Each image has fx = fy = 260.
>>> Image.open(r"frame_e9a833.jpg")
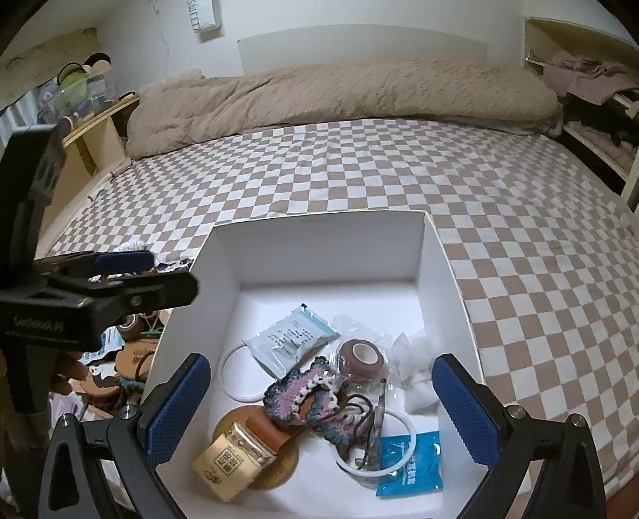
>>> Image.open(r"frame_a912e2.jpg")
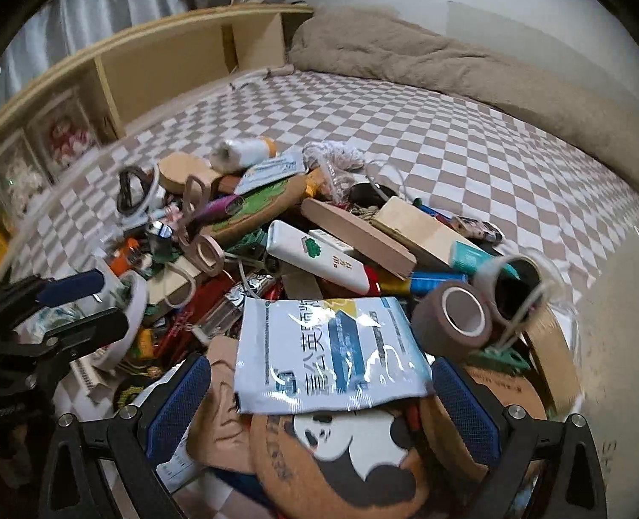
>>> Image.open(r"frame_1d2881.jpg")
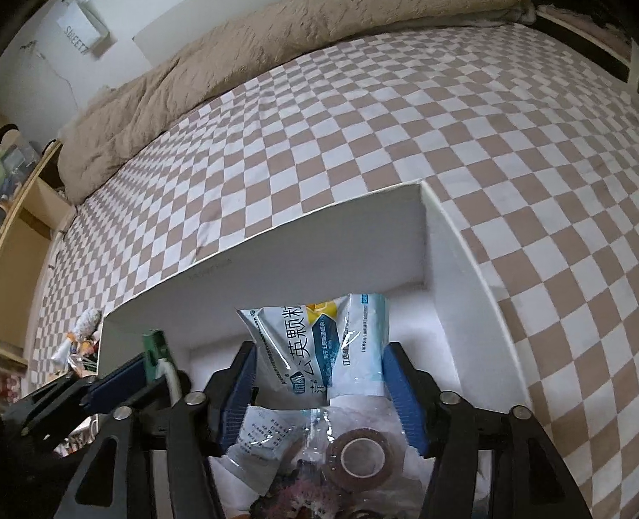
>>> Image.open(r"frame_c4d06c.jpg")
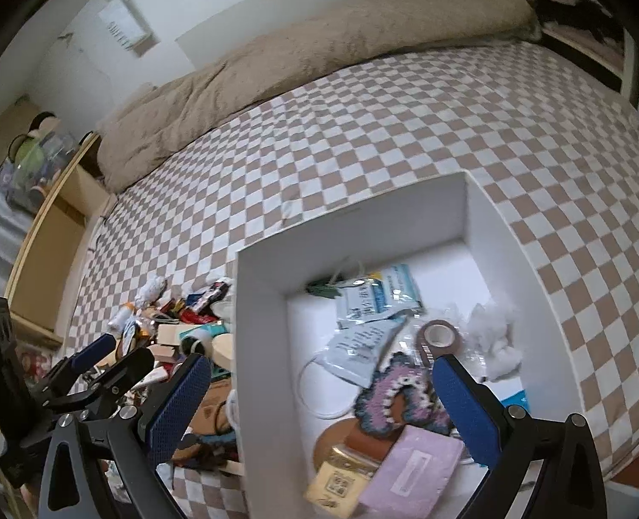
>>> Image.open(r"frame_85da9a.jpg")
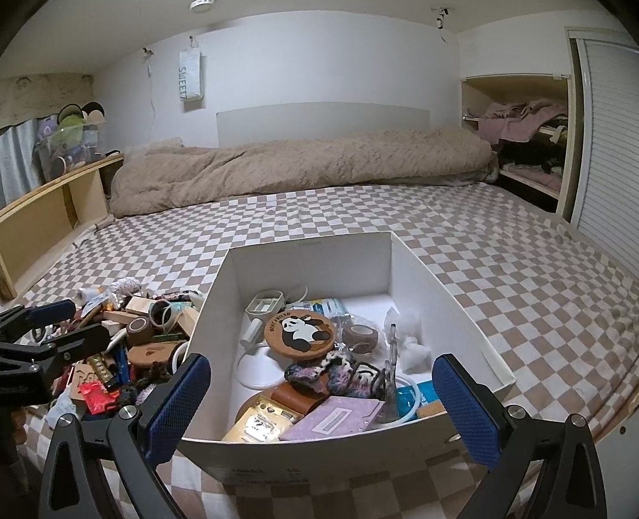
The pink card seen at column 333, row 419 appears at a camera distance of 21.0 cm.
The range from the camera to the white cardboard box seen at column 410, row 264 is 34.7 cm.
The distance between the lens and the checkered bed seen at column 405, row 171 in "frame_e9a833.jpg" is 56.6 cm.
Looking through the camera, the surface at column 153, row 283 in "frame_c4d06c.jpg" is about 47.1 cm away.
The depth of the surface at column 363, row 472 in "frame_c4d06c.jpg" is 18.3 cm.
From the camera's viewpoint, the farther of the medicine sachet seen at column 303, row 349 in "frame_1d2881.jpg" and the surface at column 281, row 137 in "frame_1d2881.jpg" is the surface at column 281, row 137 in "frame_1d2881.jpg".
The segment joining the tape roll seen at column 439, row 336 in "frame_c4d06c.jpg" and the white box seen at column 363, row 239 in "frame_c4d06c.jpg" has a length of 13.4 cm.
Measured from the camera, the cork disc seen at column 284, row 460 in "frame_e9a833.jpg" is 20.0 cm away.
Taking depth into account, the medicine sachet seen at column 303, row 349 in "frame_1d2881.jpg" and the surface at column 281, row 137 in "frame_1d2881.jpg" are 37.6 cm apart.
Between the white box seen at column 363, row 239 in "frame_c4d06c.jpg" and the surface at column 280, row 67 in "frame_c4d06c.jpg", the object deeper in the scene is the surface at column 280, row 67 in "frame_c4d06c.jpg".
